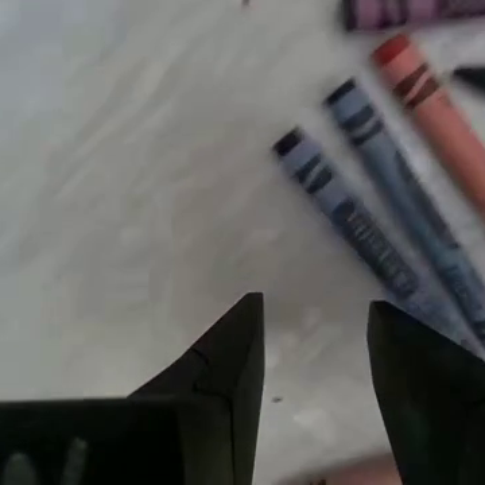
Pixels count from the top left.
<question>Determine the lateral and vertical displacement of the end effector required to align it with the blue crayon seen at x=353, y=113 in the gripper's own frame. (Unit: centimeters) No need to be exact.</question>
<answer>1 centimeter to the right, 5 centimeters up</answer>
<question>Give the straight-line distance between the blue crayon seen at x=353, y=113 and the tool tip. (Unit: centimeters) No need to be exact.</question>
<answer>5 centimeters</answer>
